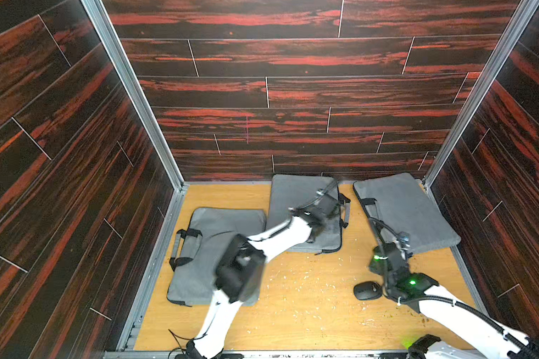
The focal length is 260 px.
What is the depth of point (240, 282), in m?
0.551
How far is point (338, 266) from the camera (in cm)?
96.4
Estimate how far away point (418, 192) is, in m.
1.162
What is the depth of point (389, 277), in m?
0.642
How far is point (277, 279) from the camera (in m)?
0.935
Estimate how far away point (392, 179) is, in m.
1.192
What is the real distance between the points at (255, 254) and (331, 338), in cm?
43.0
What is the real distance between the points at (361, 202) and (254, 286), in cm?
69.3
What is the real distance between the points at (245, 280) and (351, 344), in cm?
46.6
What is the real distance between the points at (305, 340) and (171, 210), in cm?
79.8
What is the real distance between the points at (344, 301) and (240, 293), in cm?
46.5
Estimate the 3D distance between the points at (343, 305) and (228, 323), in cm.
41.0
